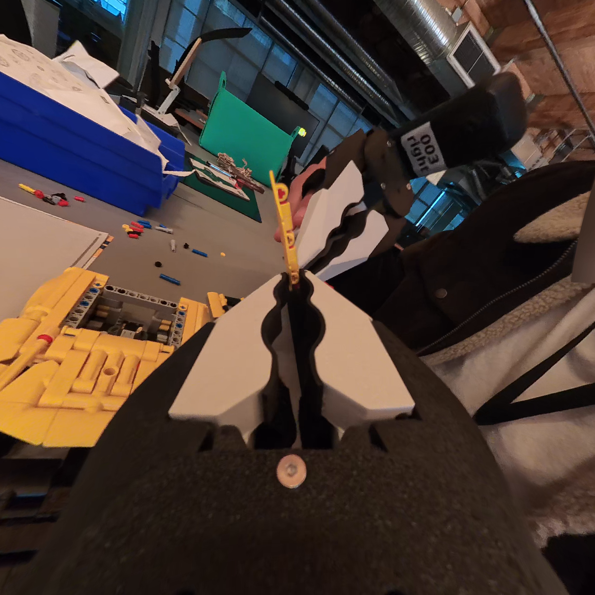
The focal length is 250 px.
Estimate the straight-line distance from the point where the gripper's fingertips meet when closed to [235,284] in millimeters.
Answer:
261

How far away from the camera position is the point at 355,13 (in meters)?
3.89

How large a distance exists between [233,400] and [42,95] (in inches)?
17.52

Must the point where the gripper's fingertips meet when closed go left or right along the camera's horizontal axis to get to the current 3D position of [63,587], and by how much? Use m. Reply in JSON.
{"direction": "left", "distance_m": 0.035}

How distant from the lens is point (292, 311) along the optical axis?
0.41 meters

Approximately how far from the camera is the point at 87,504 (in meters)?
0.05

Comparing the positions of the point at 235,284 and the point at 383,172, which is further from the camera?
the point at 235,284

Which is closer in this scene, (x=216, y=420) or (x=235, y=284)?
(x=216, y=420)

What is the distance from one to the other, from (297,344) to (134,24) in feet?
25.11

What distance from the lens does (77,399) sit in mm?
113

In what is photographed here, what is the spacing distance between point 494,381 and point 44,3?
5.76m

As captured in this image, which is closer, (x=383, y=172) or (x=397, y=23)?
(x=383, y=172)

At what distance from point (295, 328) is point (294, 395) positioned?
0.11 meters

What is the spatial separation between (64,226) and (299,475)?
14.94 inches

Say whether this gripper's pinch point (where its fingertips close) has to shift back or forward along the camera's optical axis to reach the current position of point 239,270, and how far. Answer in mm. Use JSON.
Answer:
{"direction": "forward", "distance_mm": 285}

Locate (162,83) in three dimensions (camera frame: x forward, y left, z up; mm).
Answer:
(2482, 1345, 2128)

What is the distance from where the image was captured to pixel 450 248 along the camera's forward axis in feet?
1.13

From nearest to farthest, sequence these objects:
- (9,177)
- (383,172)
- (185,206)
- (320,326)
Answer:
(320,326) → (383,172) → (9,177) → (185,206)

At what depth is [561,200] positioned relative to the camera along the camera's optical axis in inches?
10.69

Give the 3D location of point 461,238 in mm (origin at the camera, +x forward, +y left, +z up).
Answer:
(339, -223, 80)

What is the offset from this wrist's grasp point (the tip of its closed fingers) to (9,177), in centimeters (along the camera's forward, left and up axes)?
(15.4, 35.4, 13.3)

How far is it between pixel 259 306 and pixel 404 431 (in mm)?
66

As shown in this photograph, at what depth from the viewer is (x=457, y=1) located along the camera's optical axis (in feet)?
9.91

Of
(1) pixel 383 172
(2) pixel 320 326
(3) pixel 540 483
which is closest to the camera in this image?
(2) pixel 320 326

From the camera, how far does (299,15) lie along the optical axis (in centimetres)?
433.3

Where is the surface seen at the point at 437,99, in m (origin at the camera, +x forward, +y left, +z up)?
(4.380, -2.455, 3.472)

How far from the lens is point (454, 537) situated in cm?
4.2
